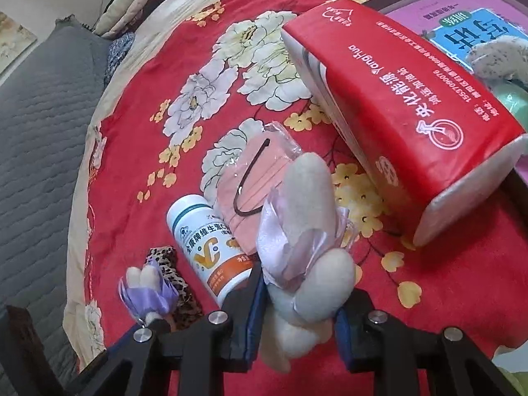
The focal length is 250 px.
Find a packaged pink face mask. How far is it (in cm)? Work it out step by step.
Position in the image: (247, 180)
Endpoints: (230, 230), (280, 124)
Apparent size = sqrt((280 - 230)**2 + (230 - 124)**2) = 117 px
Real size ~ 10.5 cm
Depth = focal length * real size / apparent size = 250 * 10.5 / 117 = 22.4 cm
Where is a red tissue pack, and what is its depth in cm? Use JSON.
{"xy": [435, 142], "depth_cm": 9.3}
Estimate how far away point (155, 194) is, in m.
0.308
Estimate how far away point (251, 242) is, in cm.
18.9
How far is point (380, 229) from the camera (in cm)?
17.2
